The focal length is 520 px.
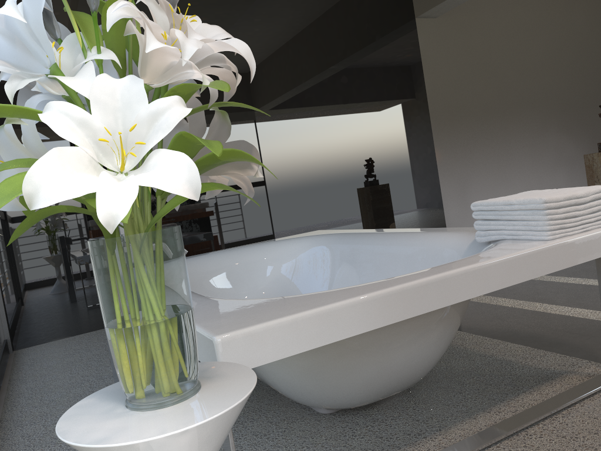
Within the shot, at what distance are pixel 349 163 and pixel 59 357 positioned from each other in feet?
9.52

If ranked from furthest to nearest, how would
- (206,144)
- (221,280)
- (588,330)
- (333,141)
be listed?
1. (333,141)
2. (221,280)
3. (588,330)
4. (206,144)

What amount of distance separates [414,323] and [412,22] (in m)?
4.44

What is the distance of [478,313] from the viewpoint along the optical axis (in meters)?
2.69

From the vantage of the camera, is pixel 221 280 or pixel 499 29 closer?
pixel 221 280

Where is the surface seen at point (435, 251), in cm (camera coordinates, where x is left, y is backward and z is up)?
(-55, -211, -12)

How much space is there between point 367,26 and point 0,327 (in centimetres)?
434

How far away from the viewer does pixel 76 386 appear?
256cm

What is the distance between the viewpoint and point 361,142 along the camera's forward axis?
16.2 ft

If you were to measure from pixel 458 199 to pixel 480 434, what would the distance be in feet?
14.0

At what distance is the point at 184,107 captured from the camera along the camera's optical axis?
2.19ft

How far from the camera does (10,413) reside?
7.60 ft

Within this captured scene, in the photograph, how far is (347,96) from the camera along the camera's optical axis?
487cm

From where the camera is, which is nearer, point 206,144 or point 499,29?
point 206,144

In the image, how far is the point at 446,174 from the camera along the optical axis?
212 inches

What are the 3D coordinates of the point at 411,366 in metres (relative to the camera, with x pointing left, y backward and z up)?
(-0.34, -1.59, -0.45)

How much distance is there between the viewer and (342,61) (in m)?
4.86

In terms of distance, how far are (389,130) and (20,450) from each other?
161 inches

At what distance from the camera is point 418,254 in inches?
86.8

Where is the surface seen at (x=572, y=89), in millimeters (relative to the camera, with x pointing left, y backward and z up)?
(-3301, -6316, 1586)

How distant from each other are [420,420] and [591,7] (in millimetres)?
6736

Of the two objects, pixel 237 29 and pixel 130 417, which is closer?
pixel 130 417

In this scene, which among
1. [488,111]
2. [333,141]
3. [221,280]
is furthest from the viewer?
[488,111]
